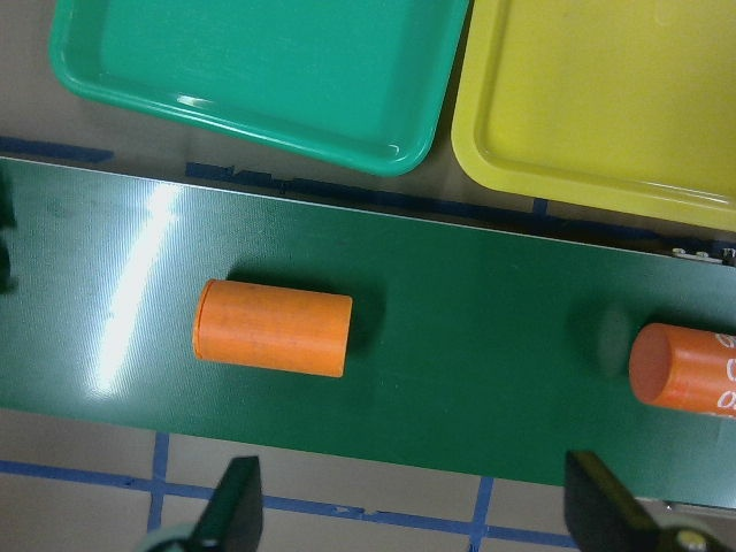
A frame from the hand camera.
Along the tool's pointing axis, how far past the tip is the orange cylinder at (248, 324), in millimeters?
Around 127 millimeters to go.
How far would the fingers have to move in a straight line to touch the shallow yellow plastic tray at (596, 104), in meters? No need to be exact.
Looks like 0.30 meters.
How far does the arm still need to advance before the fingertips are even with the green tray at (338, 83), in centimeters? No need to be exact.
22 centimeters.
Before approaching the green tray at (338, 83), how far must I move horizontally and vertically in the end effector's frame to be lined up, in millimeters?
It's 34 millimeters to the left and 164 millimeters up.
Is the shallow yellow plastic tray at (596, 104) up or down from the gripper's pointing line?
Move up.
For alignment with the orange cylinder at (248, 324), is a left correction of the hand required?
Yep.
